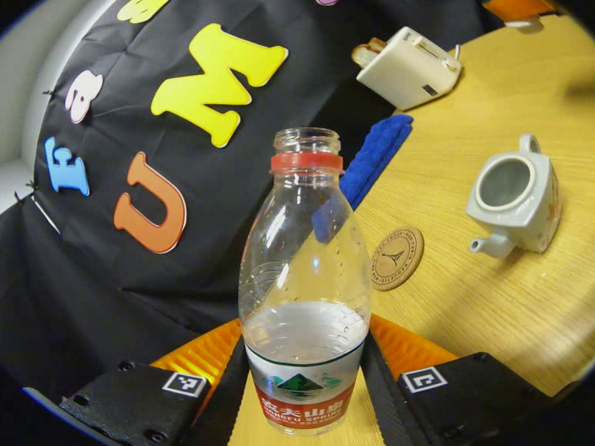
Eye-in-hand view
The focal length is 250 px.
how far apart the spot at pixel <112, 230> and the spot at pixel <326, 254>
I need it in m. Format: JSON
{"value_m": 0.853}
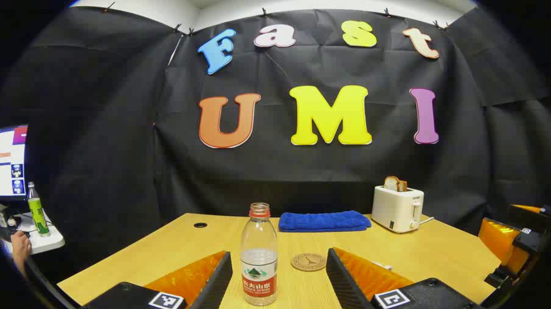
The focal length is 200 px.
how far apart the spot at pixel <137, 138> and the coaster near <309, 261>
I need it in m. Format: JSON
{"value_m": 0.860}
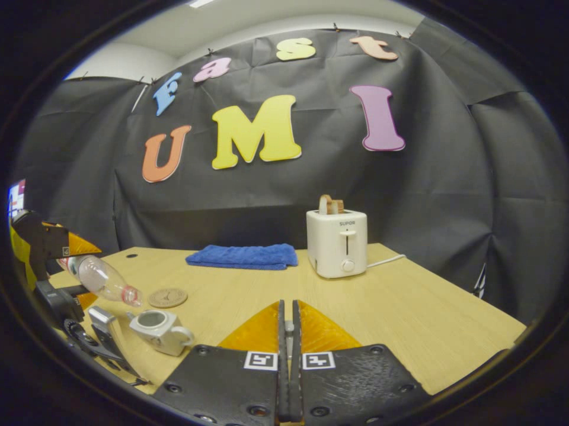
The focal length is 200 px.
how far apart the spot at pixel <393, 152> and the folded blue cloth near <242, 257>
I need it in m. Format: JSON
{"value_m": 0.663}
